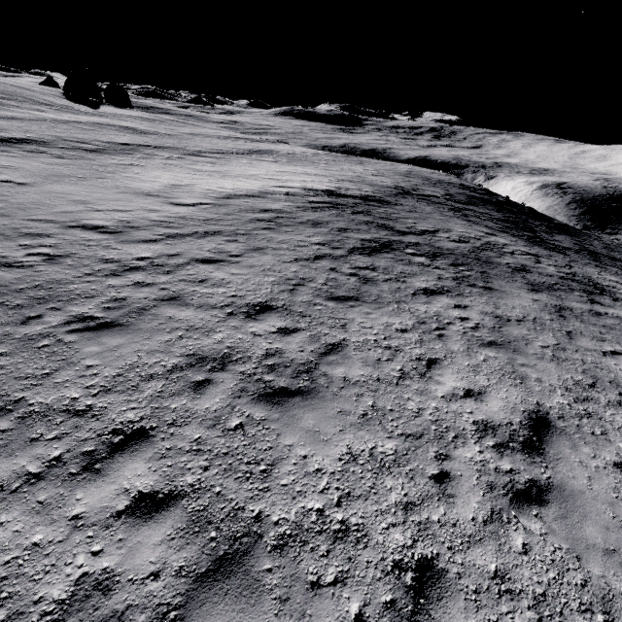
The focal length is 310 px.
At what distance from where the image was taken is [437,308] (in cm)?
931

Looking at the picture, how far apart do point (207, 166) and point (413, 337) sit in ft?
75.6

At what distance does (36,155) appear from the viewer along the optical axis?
1953 centimetres

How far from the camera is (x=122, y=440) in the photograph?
4410mm

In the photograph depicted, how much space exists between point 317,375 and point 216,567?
329cm

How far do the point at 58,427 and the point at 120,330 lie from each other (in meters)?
2.35

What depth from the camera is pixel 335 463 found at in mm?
4551

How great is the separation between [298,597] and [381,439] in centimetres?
236

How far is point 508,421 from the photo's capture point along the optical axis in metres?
5.71

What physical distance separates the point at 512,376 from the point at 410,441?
349 centimetres

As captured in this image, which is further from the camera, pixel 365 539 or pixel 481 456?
pixel 481 456

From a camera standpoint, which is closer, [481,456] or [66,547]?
[66,547]

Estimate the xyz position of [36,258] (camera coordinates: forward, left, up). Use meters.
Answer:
(8.57, 7.57, 1.46)

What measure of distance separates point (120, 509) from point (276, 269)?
7.26m

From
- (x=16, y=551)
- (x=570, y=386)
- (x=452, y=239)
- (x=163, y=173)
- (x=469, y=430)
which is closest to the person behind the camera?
(x=16, y=551)

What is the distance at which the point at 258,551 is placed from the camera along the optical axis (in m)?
3.50

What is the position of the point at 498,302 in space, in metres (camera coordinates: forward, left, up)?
(10.43, -6.27, 0.28)

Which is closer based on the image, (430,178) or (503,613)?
(503,613)

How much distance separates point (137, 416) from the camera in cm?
477

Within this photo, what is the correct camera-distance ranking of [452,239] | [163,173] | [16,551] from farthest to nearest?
[163,173]
[452,239]
[16,551]

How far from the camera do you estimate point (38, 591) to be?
3014 millimetres

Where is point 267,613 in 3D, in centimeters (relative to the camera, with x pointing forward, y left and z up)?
(308, 43, -300)

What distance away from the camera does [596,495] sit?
470 centimetres
